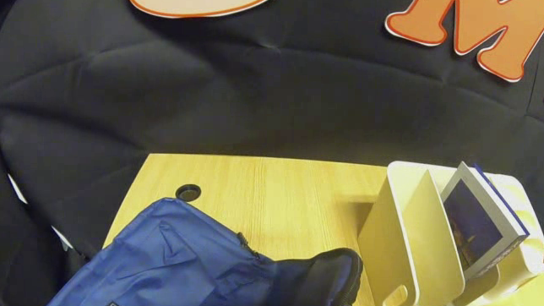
Kindly provide the distance between point [497, 223] and point [317, 244].
A) 0.552 m
B) 0.318 m
B
Guess how far point [317, 244] is from the lens.
A) 0.849 m
B) 0.466 m
B
the camera and point [473, 50] more than 0.23 m apart?
A) Yes
B) No
A
Depth to point [343, 101], please.
A) 2.425 m
B) 0.542 m
C) 1.146 m
D) 5.131 m
B
Point [301, 14] to point [343, 101], how far?
A) 0.425 m
B) 0.122 m
C) 0.228 m
C
